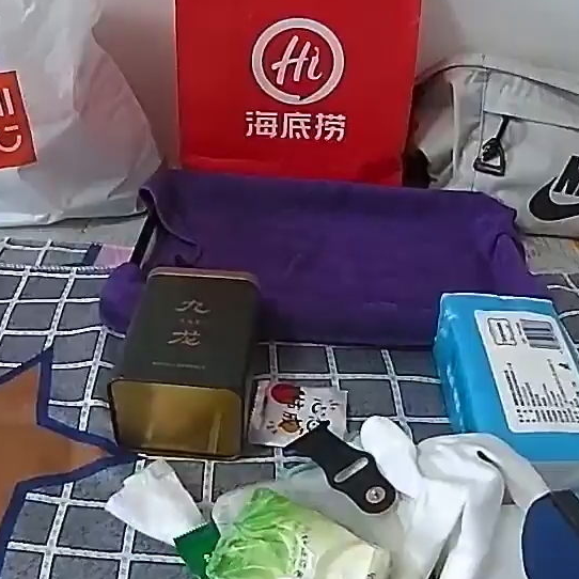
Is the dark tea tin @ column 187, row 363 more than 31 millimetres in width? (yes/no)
yes
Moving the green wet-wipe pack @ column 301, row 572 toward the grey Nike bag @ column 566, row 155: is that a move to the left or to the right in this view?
right
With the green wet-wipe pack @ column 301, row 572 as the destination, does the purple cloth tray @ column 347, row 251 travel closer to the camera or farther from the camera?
closer
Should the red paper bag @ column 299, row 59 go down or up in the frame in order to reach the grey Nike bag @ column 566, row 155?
down
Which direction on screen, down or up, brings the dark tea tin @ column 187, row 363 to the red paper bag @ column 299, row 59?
up
